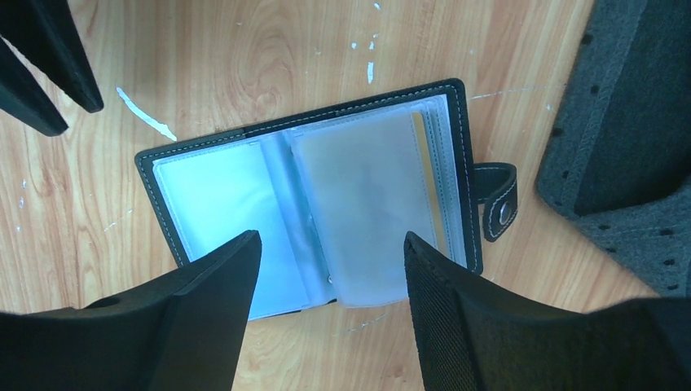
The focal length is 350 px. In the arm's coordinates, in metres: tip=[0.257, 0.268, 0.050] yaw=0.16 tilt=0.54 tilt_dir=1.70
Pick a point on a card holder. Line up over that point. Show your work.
Card holder: pixel (344, 175)
Spot straight below the gripper: (329, 224)
Error right in the picture ~ 0.007 m
Error up in the picture ~ 0.023 m
Picture right, in the arm's axes = (cos(yaw), sin(yaw)) = (cos(0.16), sin(0.16)) = (0.987, 0.159)
Picture up, in the arm's axes = (-sin(yaw), cos(yaw)) = (-0.159, 0.987)
Move = error right * picture right + error up * picture up = 0.007 * (0.987, 0.159) + 0.023 * (-0.159, 0.987) = (0.003, 0.024) m
Target = tip + move = (0.257, 0.268) + (0.003, 0.024) = (0.260, 0.292) m
Length of the move = sqrt(0.003**2 + 0.024**2) = 0.024 m
Lined up before moving (within 0.02 m)? 0.024 >= 0.02, so no
